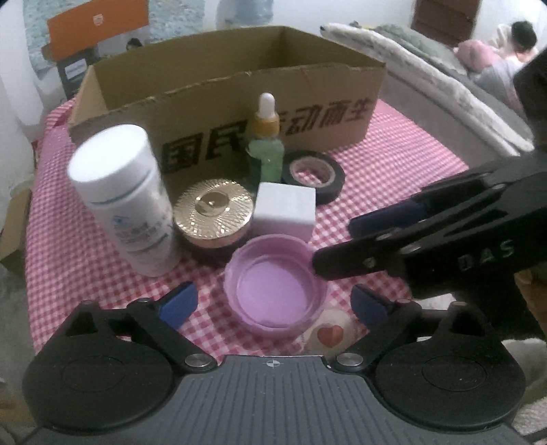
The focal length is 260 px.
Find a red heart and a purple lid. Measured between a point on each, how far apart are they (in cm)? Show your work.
Red heart: pixel (330, 334), depth: about 15.4 cm
Purple lid: pixel (275, 288), depth: about 17.7 cm
Difference across the image: about 4.5 cm
Depth difference = 17.7 - 15.4 = 2.3 cm
Distance = sqrt(difference across the image^2 + depth difference^2) = sqrt(4.5^2 + 2.3^2) = 5.1 cm
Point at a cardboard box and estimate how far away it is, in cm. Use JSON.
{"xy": [239, 99], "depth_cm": 17.0}
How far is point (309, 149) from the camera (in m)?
0.26
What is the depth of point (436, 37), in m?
1.73
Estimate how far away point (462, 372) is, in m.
0.04
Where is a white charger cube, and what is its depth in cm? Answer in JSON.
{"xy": [285, 211], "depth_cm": 18.9}
